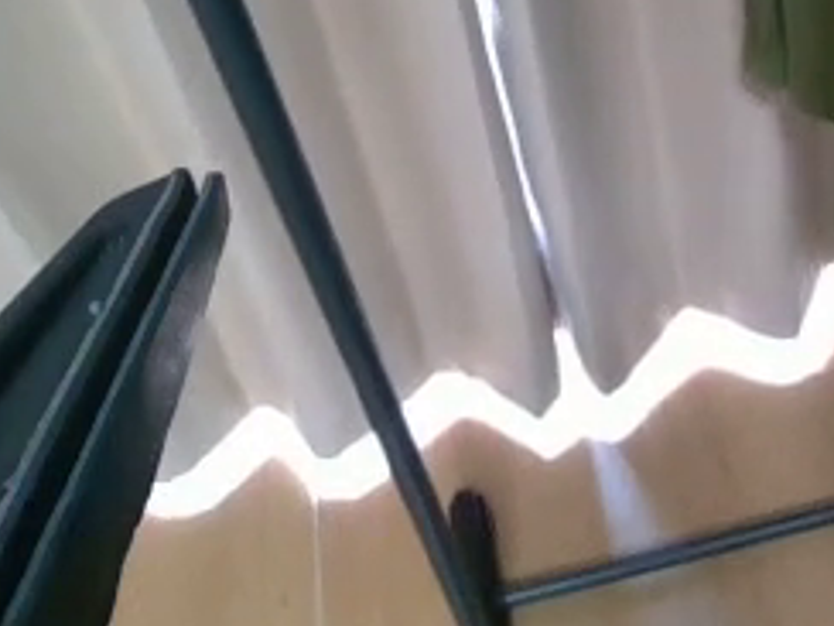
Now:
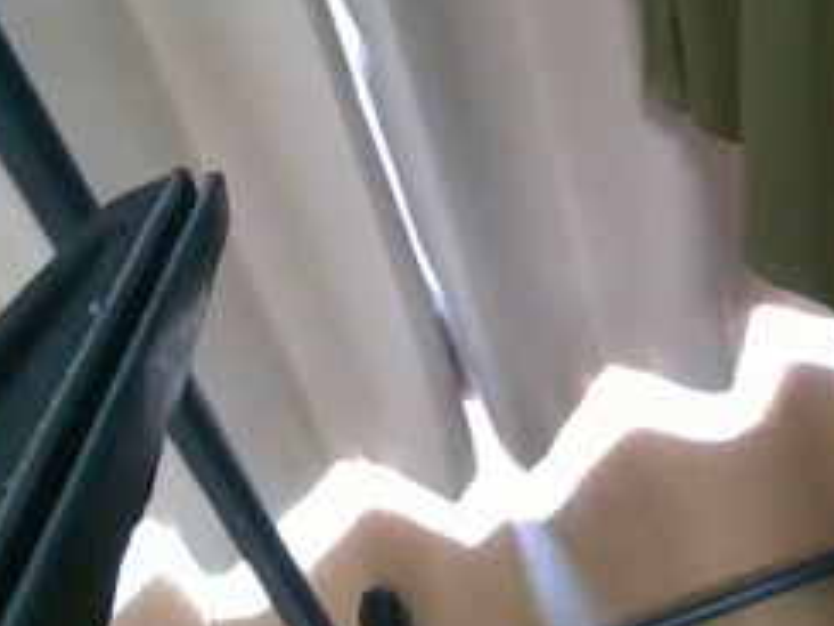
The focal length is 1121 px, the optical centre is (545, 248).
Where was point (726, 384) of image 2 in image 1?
[792, 333]
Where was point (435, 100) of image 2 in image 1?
[555, 62]
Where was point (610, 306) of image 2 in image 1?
[691, 253]
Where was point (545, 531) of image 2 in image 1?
[617, 451]
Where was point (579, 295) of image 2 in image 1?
[666, 242]
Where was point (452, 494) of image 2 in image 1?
[537, 411]
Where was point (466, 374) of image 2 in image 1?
[558, 305]
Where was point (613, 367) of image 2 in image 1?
[689, 309]
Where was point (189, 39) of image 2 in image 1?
out of view
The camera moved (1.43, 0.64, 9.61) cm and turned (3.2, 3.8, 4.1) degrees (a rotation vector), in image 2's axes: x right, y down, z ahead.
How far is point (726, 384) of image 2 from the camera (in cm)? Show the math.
Same point in image 1: (792, 333)
Lens distortion: small
Corrected for the turn = (792, 333) rotated by (-3.2, -3.8, -4.1) degrees = (724, 380)
Shift in y = 380 - 384 = -4 px, too small to triangulate
Estimated depth ~ 95.2 cm
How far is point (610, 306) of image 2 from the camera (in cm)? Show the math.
Same point in image 1: (691, 253)
Lens distortion: small
Corrected for the turn = (691, 253) rotated by (-3.2, -3.8, -4.1) degrees = (618, 308)
Shift in x = 618 - 610 = 8 px, too small to triangulate
Estimated depth ~ 85.8 cm
